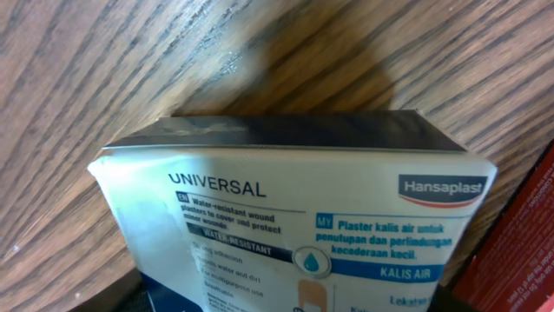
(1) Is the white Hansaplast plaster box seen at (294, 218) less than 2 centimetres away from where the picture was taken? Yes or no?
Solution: No.
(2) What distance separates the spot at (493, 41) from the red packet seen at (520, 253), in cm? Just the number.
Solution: 7
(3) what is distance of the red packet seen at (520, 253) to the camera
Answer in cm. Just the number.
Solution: 10
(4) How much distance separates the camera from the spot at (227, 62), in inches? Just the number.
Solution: 3
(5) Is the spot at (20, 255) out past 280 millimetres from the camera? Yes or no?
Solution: No.
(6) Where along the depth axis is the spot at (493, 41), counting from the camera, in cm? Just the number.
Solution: 8
